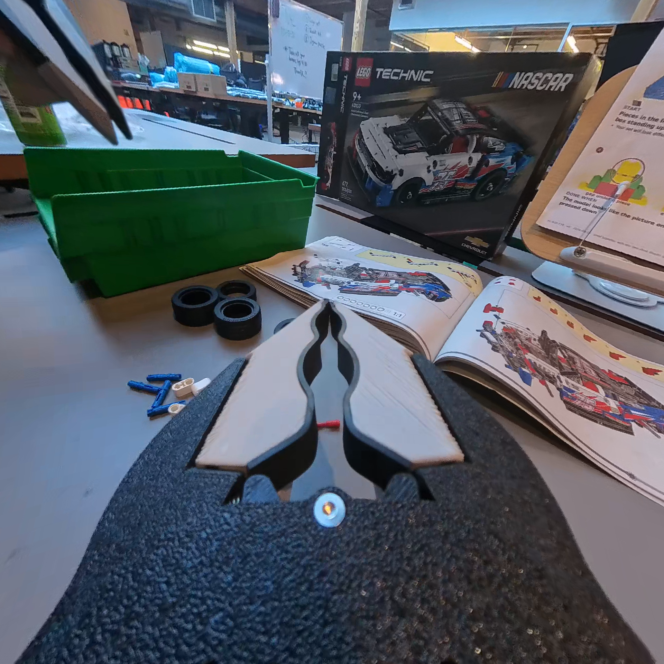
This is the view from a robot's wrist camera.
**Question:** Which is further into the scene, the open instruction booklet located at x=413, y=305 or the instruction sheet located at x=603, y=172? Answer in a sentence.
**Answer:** Depth comparison of the open instruction booklet located at x=413, y=305 and the instruction sheet located at x=603, y=172: the farther is the instruction sheet.

